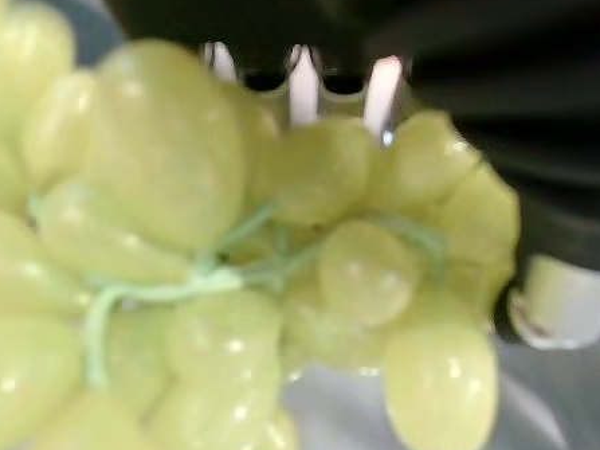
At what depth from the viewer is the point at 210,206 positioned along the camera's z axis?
0.08m

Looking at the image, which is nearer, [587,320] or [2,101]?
[587,320]

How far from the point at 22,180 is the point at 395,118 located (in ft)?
0.35

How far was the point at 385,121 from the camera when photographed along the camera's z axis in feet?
0.50

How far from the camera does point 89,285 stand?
84 mm

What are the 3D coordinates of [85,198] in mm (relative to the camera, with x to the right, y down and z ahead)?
(-40, -5, 79)

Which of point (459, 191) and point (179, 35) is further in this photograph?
point (459, 191)

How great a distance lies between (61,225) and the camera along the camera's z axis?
3.06 inches

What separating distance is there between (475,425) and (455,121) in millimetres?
60

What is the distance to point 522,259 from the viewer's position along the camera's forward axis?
74mm

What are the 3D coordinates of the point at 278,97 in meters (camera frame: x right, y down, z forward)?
(-0.005, -0.030, 0.104)

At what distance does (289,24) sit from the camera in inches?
2.63

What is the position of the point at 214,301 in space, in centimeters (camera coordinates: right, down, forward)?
(-1.8, 1.6, 8.8)

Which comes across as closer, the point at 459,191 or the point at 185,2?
the point at 185,2

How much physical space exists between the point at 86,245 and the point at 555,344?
0.09m

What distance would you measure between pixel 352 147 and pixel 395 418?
6.0cm

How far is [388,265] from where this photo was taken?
0.09 m

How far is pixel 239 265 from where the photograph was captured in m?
0.09

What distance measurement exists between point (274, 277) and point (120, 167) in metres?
0.04

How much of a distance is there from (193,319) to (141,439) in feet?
0.09

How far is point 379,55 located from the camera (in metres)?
0.07
